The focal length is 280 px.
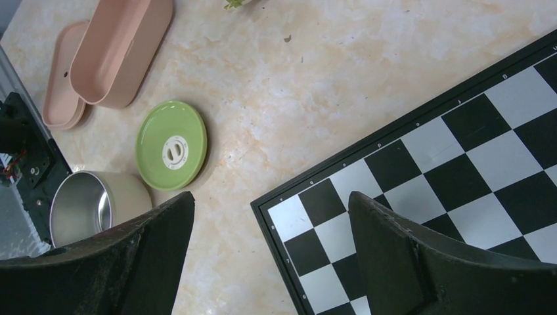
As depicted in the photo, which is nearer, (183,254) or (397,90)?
(183,254)

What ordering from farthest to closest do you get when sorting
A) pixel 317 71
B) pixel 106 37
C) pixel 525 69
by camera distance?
pixel 106 37 > pixel 317 71 > pixel 525 69

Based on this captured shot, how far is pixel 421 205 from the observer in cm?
23.4

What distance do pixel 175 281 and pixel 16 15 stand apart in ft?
2.432

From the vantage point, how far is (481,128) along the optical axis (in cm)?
22.3

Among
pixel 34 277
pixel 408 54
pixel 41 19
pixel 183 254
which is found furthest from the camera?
pixel 41 19

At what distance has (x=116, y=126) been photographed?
0.422 meters

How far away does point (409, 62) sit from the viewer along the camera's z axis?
0.268 meters

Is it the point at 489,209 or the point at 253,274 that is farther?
the point at 253,274

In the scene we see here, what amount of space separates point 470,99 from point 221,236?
28.3cm

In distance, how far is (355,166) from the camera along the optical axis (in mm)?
259

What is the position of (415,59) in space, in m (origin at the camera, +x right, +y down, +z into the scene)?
(0.129, -0.094, 0.266)

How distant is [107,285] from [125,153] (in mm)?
384

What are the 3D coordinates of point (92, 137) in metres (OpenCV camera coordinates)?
(-0.293, -0.035, 0.442)

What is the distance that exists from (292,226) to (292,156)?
7.5 centimetres

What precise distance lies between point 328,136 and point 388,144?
6.3 cm

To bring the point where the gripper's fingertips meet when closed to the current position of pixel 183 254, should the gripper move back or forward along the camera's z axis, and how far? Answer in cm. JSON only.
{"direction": "back", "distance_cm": 1.9}

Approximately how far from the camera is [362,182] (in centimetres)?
25.5

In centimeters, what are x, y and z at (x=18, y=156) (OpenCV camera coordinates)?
(-46.2, -0.5, 49.7)

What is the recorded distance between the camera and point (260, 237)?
0.313 meters

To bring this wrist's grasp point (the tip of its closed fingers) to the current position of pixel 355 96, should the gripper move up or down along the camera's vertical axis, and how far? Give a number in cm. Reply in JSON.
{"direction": "up", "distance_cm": 8.4}

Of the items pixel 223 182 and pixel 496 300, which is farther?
pixel 223 182

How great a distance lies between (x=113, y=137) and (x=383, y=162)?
38.3 cm

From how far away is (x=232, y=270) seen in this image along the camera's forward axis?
32.3 cm

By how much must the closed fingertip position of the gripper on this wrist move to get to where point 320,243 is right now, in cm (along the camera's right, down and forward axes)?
(4.3, 5.8, 11.6)

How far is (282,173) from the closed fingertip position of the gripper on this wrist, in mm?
160

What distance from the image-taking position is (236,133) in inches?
13.27
